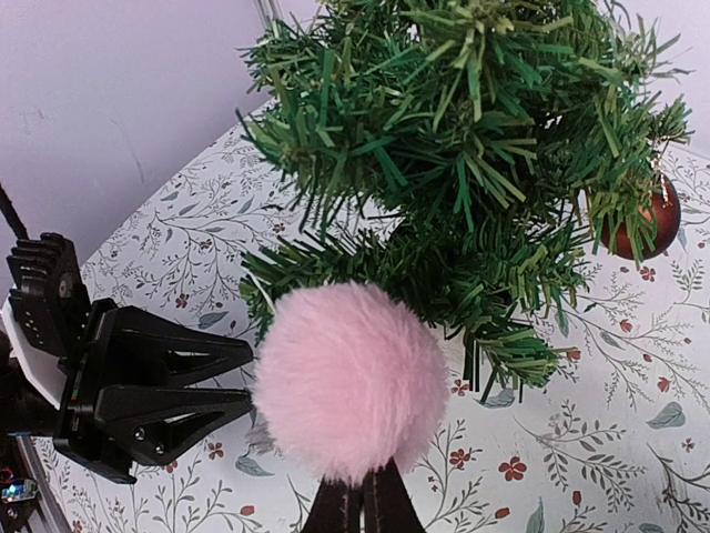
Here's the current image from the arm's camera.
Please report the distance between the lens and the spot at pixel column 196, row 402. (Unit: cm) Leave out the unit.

16.7

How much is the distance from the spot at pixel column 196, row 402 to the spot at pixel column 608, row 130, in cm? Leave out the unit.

19.7

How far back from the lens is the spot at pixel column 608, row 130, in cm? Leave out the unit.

7.6

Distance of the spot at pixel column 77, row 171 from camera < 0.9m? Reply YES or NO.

YES

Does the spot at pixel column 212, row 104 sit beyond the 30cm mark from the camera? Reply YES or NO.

YES

